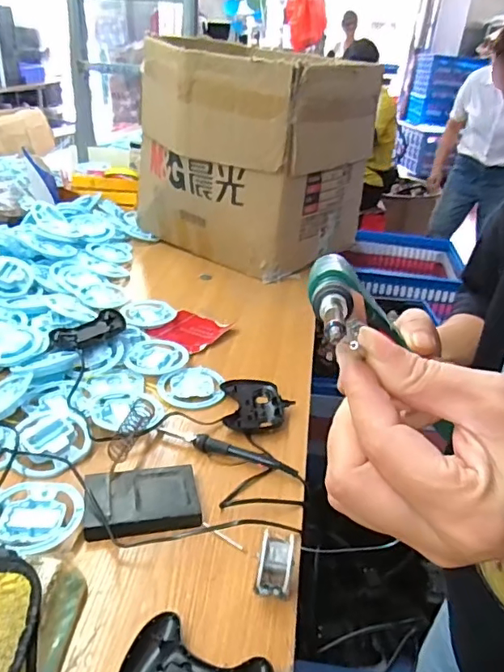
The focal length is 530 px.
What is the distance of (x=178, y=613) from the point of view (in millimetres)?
489

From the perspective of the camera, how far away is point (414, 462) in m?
0.175

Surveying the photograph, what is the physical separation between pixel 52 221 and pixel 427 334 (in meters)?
1.159

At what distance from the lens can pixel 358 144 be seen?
1313mm

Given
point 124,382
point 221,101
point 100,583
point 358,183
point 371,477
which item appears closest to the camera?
point 371,477

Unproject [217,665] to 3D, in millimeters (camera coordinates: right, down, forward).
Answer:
(-31, 289, 447)

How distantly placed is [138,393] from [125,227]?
746mm

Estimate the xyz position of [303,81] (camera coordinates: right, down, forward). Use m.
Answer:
(0.096, -0.477, 1.029)

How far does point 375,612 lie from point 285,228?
0.875m

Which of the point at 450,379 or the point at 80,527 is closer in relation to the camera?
the point at 450,379

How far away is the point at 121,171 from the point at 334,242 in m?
0.680

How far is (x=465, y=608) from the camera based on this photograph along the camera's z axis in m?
0.494

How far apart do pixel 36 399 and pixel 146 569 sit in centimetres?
33.0

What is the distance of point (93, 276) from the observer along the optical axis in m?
1.135

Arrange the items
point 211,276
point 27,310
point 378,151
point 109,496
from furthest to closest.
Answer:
point 378,151 → point 211,276 → point 27,310 → point 109,496

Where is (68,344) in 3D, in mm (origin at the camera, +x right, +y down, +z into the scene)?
(-289, 15, 825)

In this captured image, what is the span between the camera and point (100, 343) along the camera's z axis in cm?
85.9

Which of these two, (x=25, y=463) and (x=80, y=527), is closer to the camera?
(x=80, y=527)

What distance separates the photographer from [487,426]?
7.24 inches

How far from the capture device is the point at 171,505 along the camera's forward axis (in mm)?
594

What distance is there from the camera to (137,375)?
2.749ft

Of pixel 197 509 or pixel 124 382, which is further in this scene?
pixel 124 382

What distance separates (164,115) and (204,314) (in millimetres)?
493
